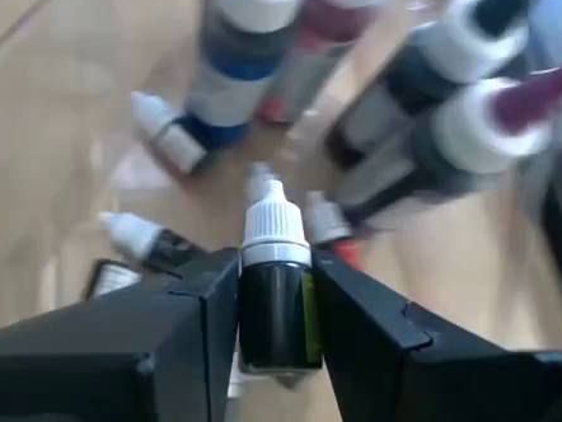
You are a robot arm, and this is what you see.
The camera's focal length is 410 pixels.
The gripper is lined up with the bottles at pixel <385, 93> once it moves 47 millimetres right and 36 millimetres up.
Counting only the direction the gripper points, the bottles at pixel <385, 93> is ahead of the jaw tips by 73 millimetres.
